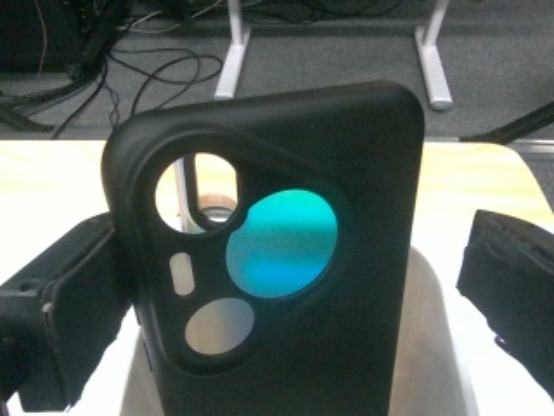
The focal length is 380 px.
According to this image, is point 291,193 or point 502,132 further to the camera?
point 502,132

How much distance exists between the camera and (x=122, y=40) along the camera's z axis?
5.276 feet

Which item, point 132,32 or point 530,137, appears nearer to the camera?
point 530,137

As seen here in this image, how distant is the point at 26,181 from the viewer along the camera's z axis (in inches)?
11.95

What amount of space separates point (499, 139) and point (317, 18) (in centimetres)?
96.9

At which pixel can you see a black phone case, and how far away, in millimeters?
[302,347], 94 millimeters

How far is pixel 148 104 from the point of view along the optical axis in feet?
4.435

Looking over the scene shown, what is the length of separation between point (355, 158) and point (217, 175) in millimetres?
233

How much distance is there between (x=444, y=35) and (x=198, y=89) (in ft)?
3.392

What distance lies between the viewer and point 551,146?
1.188 meters

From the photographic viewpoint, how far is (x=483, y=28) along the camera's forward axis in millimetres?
1592

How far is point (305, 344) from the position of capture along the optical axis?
94mm

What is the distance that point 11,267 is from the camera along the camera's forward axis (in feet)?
0.771

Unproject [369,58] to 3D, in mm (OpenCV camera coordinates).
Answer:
(362, -588, 1486)

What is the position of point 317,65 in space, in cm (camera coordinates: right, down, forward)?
(15.8, -55.7, 147.0)

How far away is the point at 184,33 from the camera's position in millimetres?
1627

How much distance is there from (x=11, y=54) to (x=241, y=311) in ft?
5.057

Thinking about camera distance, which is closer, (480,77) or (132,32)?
(480,77)
